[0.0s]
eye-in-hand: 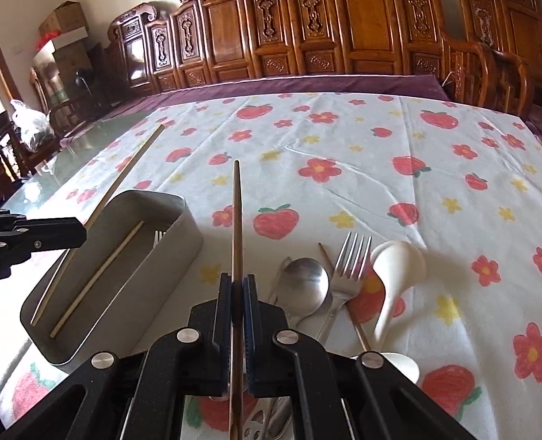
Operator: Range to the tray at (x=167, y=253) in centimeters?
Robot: Approx. 23.5cm
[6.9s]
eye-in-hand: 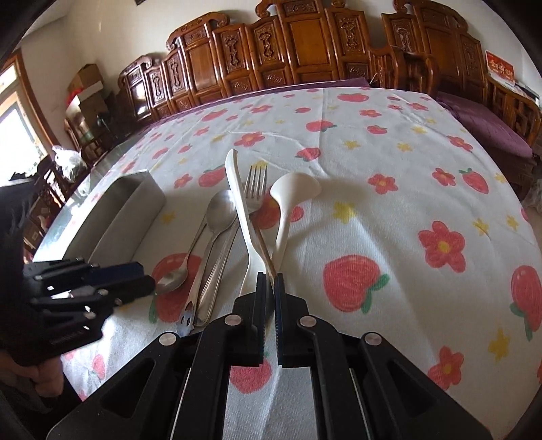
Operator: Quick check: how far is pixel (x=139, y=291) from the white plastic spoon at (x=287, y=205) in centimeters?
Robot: Approx. 15.5cm
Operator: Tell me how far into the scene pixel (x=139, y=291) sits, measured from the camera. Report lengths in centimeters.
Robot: Approx. 14.1cm
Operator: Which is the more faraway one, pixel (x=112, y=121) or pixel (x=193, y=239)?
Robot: Pixel (x=112, y=121)
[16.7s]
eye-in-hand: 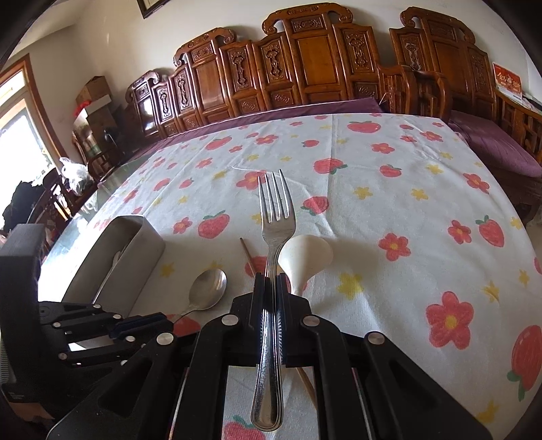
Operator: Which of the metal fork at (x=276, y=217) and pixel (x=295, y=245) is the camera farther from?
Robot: Pixel (x=295, y=245)
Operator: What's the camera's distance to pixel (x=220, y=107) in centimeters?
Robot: Approx. 118.6cm
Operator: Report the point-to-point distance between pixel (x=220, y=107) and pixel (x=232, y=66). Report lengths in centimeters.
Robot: Approx. 29.6cm
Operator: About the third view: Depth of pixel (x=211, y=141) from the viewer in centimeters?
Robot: Approx. 57.9cm
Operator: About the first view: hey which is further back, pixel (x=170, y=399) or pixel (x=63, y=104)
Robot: Pixel (x=63, y=104)
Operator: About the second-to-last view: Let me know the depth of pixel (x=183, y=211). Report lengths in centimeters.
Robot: Approx. 26.3cm
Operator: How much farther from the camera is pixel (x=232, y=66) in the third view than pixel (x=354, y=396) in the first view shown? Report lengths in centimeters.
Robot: 93.3cm
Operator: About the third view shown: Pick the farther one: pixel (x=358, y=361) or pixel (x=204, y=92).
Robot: Pixel (x=204, y=92)
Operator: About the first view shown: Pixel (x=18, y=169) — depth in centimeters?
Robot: Approx. 105.8cm
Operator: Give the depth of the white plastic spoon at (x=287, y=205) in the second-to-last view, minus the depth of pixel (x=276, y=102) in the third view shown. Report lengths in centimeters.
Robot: -87.3cm
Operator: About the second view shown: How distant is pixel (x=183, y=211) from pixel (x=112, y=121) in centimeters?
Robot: Approx. 196.5cm
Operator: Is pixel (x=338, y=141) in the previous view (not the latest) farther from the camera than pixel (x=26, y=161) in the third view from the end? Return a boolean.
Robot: False
